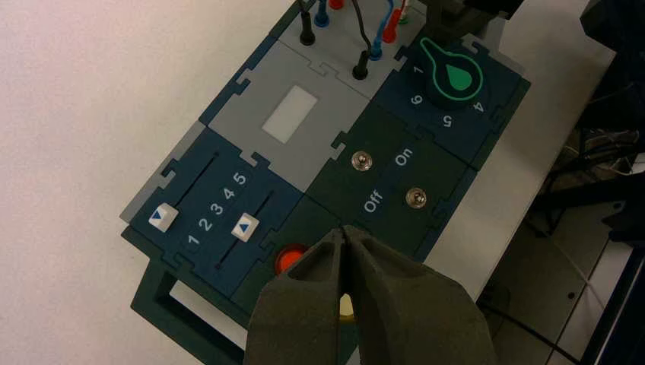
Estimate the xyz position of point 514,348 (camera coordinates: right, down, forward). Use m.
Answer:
(0.258, 0.222, 0.436)

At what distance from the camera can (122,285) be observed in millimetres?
328

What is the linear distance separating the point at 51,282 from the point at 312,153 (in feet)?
0.97

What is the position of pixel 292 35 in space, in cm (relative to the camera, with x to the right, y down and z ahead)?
(-2.6, -13.0, 28.9)

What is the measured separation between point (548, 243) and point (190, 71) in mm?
550

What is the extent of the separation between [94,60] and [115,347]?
12.22 inches

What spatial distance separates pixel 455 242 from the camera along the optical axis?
13.69 inches

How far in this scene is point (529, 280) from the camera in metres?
0.49

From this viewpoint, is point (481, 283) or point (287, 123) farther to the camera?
point (481, 283)

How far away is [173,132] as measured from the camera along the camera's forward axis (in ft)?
1.17

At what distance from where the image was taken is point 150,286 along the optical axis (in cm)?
24.8

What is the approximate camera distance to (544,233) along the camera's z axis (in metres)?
0.50

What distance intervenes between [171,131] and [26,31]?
210mm

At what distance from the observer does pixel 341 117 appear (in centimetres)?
27.7

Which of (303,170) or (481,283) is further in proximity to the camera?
(481,283)

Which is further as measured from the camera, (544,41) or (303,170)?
(544,41)

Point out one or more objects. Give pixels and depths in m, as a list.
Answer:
- knob (453,76): 0.264 m

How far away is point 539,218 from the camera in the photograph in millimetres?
534
